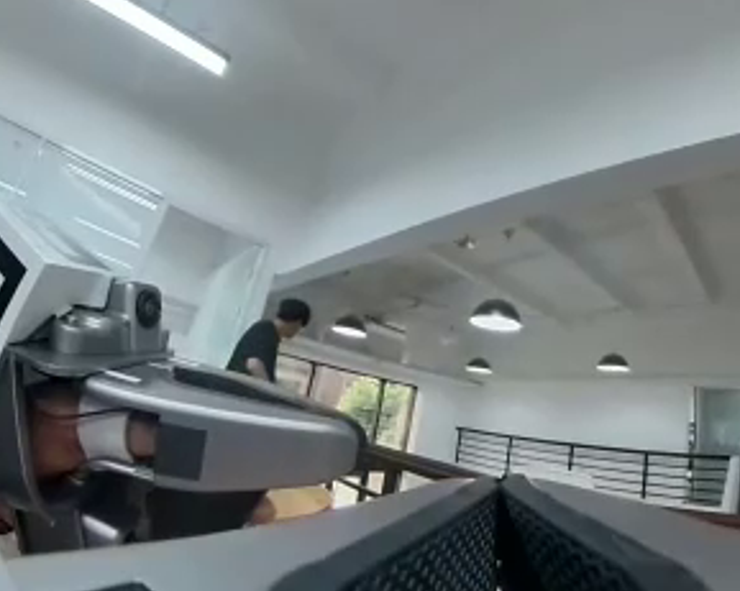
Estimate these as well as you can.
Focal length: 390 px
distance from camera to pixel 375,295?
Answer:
Roughly 691 centimetres.
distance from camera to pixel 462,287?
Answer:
Roughly 602 centimetres.
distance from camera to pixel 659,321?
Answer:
Roughly 492 centimetres.
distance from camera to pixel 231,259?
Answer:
Roughly 401 centimetres.
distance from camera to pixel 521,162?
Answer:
Roughly 155 centimetres.
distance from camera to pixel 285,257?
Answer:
Roughly 360 centimetres.
